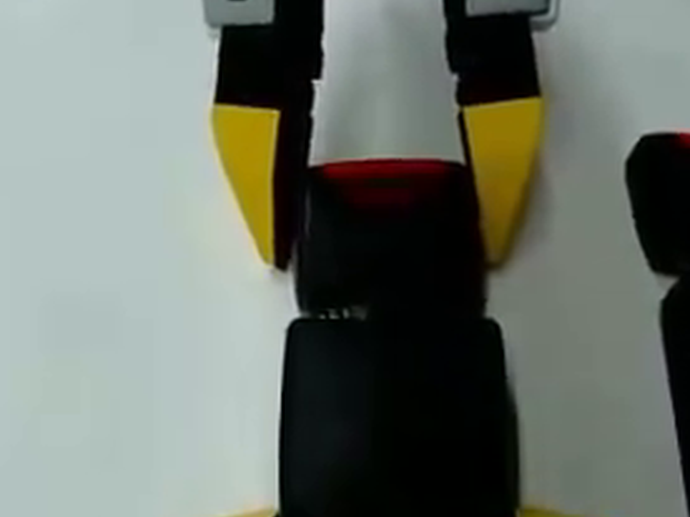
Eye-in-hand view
Operator: From the camera's point of view, is the surface at (666, 420) or the surface at (590, 156) farther away?
A) the surface at (666, 420) B) the surface at (590, 156)
Robot: B)
Operator: What depth does the camera see the surface at (134, 385) at?
A) 23.6 centimetres B) 15.1 centimetres
Robot: B)
Operator: Please determine how far apart the surface at (590, 156) and the surface at (540, 314) are.
A) 4.1 centimetres B) 6.9 centimetres
Robot: B)
Operator: Work out whether the surface at (540, 314) or the surface at (573, 11) is the more distant one.
A) the surface at (573, 11) B) the surface at (540, 314)
Robot: A)
Operator: Let me check the distance from the surface at (615, 460) to the surface at (666, 420). Report lengths in cm.
Robot: 2.1 centimetres.
